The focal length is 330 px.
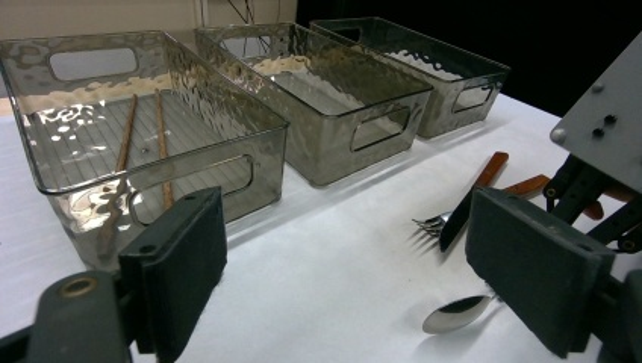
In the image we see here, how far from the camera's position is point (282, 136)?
245 mm

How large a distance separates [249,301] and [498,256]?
0.168 meters

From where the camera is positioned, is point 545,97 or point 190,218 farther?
point 545,97

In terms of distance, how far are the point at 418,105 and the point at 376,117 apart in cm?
6.6

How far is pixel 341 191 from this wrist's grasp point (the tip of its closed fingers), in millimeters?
199

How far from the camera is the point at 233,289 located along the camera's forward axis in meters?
0.217

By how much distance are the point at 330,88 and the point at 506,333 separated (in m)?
0.363

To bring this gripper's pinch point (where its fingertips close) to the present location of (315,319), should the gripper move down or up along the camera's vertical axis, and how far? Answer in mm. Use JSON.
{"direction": "down", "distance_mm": 80}

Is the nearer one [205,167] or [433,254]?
[205,167]

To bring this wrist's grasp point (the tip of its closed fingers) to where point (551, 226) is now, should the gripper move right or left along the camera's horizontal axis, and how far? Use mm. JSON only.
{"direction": "right", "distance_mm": 41}

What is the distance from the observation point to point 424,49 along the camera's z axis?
0.529m

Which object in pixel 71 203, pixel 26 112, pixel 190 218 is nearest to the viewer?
pixel 190 218

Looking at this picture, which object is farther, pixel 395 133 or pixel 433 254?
pixel 395 133

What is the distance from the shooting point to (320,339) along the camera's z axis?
0.647 feet

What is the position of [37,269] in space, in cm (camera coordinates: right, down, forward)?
(-18.3, 5.7, 21.0)

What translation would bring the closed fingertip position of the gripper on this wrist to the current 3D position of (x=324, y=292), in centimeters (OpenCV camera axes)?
(-0.7, 6.8, 11.0)

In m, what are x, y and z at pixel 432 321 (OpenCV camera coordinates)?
(0.070, 0.088, 0.206)

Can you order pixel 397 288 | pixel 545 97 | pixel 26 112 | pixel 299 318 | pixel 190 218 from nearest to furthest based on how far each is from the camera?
pixel 190 218, pixel 299 318, pixel 397 288, pixel 26 112, pixel 545 97

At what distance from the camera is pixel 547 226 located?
2.82 inches

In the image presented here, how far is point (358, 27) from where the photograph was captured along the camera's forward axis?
0.571 metres

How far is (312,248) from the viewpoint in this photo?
25.2 centimetres

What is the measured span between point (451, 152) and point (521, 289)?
0.347 metres

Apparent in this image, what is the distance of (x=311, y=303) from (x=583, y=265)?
0.579 ft

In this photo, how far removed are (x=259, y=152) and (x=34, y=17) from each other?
1.001 m

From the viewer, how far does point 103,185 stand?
0.177 metres

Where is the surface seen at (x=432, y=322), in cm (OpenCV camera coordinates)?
(7.0, 8.9, 20.6)

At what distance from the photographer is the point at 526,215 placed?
7.6 centimetres
